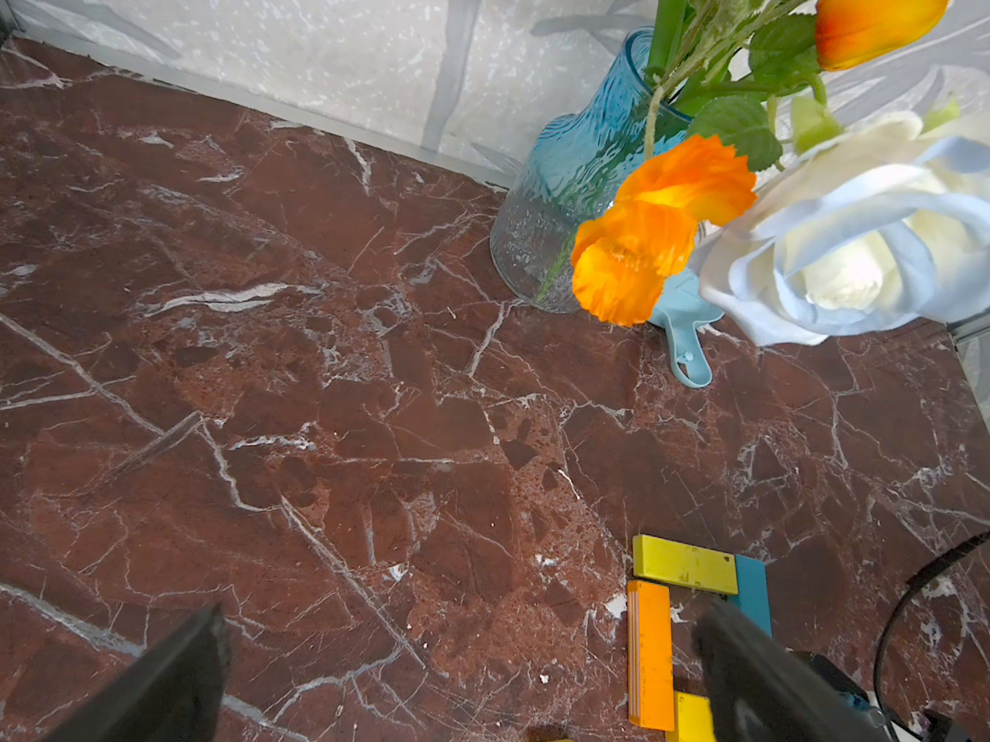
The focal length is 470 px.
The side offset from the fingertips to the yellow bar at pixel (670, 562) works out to 6 inches right.
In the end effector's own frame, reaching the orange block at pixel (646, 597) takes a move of 5 inches right, 9 inches down and 7 inches forward.
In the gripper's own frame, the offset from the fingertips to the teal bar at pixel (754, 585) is 10 inches right, 10 inches down and 8 inches forward.
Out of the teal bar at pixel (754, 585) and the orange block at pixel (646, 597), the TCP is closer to the orange block.
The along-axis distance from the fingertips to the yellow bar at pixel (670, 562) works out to 8 inches.
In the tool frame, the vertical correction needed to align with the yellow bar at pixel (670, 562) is 8 inches down.
